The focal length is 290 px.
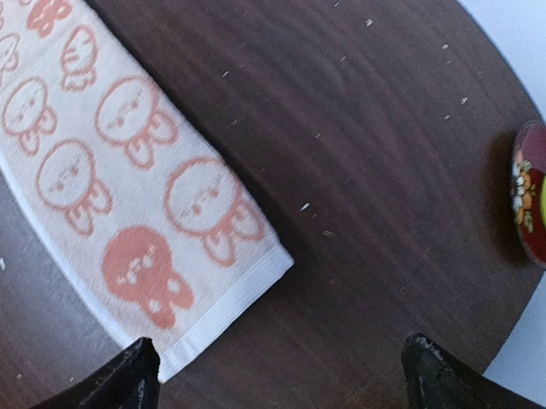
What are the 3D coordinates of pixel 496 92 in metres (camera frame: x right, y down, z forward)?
(0.232, -0.117, 0.230)

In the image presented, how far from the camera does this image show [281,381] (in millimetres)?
173

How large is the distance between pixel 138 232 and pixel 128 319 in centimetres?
5.8

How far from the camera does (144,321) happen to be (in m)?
0.161

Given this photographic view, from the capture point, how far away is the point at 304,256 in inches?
7.22

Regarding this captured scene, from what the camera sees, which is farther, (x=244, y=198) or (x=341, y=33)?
(x=341, y=33)

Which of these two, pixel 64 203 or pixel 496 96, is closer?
pixel 64 203

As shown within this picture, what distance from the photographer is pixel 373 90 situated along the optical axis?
203 mm

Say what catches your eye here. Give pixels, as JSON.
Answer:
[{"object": "small patterned dish", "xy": [530, 195]}]

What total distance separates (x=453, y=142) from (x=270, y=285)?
189mm

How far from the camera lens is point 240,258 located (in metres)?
0.164

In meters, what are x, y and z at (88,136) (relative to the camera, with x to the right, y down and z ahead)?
(-0.128, -0.045, 0.165)

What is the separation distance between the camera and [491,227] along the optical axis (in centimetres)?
21.2

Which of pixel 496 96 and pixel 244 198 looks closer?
pixel 244 198

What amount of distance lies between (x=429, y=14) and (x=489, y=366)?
1.189ft

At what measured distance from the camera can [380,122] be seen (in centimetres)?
20.1

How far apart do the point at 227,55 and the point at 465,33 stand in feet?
0.847

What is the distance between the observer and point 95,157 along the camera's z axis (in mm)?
165
